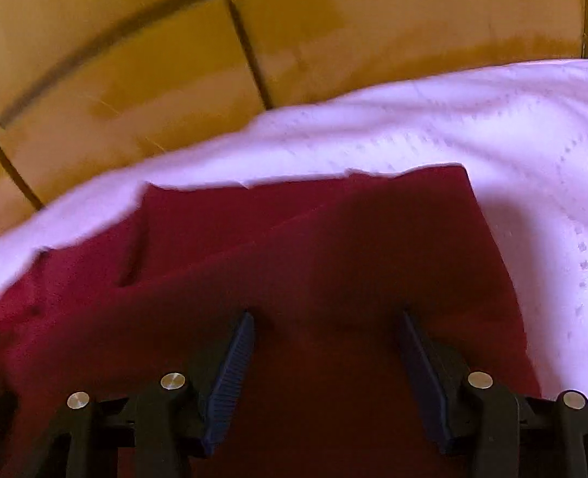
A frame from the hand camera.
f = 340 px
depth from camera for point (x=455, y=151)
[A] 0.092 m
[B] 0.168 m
B
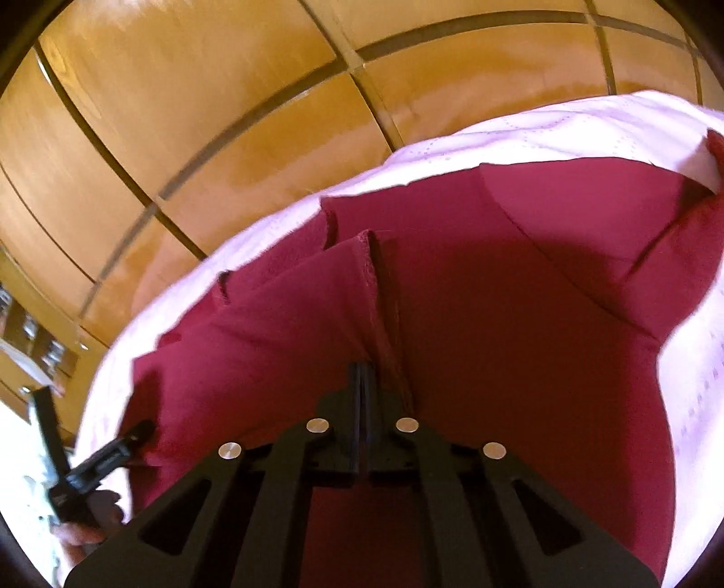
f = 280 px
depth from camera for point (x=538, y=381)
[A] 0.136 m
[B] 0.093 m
B
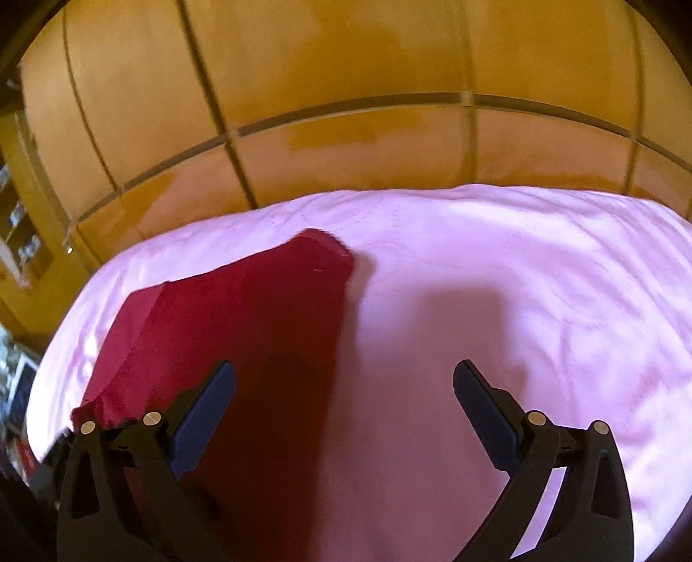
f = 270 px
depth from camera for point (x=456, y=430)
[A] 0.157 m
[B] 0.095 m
A
